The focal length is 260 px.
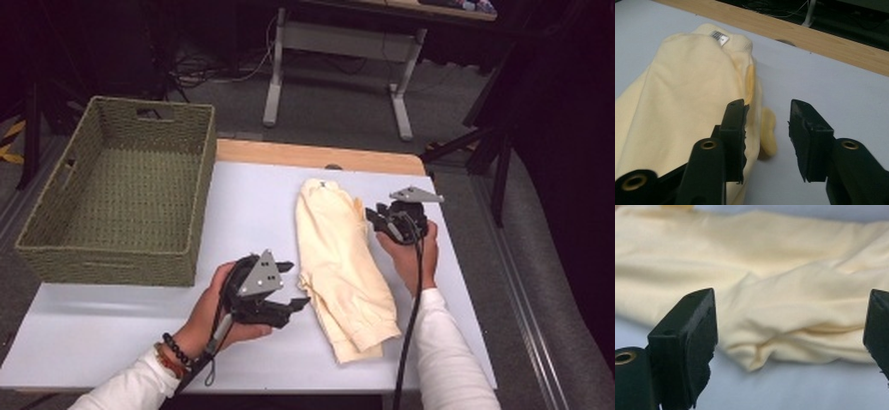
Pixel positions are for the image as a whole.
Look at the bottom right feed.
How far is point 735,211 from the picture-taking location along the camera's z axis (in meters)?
0.402

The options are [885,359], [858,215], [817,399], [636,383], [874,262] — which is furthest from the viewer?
[858,215]

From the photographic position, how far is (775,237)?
27.7cm

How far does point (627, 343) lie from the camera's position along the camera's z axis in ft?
0.811

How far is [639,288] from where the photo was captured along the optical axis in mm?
263

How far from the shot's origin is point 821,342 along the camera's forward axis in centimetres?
19.8

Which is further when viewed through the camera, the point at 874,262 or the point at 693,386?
the point at 874,262

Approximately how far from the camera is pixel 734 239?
283 mm

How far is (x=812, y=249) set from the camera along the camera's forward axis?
10.62 inches

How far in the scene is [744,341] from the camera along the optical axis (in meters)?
0.207

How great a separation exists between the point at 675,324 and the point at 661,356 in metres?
0.011

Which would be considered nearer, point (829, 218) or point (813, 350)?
point (813, 350)

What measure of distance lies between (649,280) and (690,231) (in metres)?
0.070

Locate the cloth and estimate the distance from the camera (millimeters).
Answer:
(789, 287), 220 millimeters

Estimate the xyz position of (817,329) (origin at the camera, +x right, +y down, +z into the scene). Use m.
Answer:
(0.052, 0.017, 0.203)

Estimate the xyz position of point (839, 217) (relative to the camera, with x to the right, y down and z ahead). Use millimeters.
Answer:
(122, -126, 359)

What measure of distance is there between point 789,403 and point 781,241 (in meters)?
0.165

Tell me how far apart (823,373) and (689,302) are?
0.462 ft
